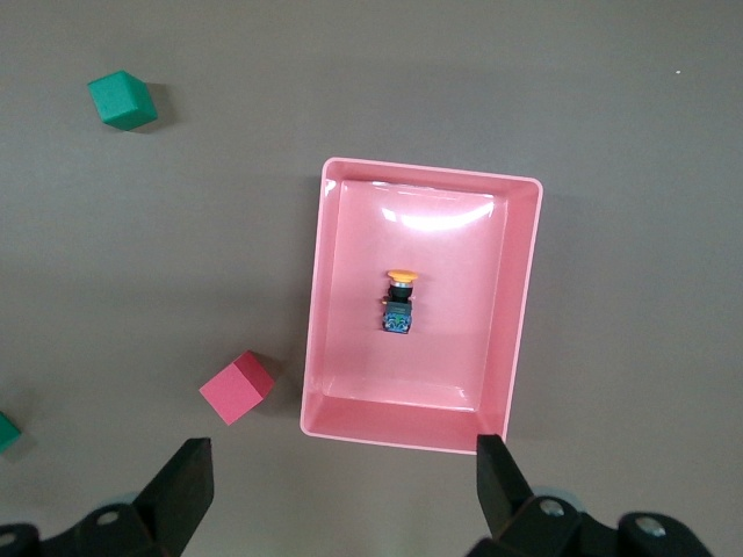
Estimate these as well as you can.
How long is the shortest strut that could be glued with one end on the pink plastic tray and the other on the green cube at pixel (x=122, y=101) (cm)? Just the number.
24.0

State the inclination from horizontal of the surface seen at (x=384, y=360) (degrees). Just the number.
0

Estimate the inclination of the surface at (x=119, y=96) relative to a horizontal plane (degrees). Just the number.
0

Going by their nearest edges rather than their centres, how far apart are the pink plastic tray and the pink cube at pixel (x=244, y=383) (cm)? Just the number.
5.4

